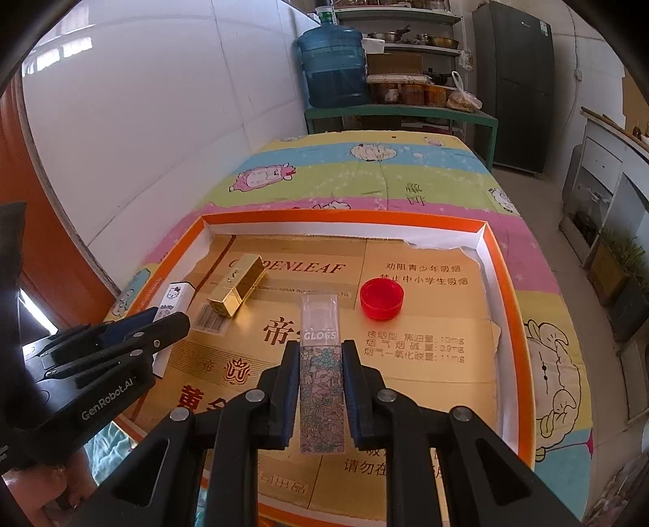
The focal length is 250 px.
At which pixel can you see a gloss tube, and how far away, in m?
(320, 365), 0.112 m

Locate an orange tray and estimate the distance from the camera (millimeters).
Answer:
(503, 292), 144 millimeters

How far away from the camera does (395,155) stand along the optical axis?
0.387m

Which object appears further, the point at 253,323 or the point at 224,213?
the point at 224,213

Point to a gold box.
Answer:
[239, 290]

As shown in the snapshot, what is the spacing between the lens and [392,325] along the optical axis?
0.535 ft

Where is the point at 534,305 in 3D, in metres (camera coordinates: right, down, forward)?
(0.182, 0.018, 0.154)

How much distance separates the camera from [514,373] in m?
0.109

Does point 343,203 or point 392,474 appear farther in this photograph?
point 343,203

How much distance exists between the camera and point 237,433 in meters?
0.060

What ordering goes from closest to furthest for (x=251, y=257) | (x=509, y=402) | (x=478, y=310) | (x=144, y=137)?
(x=509, y=402), (x=478, y=310), (x=251, y=257), (x=144, y=137)

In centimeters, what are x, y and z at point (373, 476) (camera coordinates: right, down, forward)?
(2.8, 10.5, 10.3)

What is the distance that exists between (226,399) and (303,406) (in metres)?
0.074

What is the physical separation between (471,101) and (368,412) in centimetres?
114.0

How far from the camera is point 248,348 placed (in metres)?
0.168

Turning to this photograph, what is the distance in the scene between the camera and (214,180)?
16.70 inches

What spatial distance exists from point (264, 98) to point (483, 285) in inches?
28.04

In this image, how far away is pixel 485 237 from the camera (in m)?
0.180

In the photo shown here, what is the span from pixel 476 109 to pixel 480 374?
1091 mm

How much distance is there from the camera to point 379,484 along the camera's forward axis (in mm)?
99
